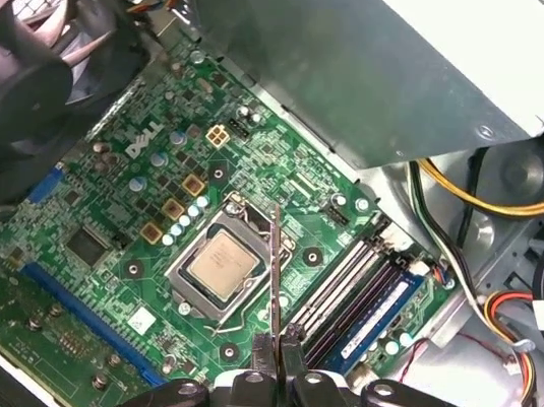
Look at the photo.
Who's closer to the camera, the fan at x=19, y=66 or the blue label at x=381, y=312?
the fan
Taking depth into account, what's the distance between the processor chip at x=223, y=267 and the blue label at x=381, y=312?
9.2 cm
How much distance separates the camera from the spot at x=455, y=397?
27.1 cm
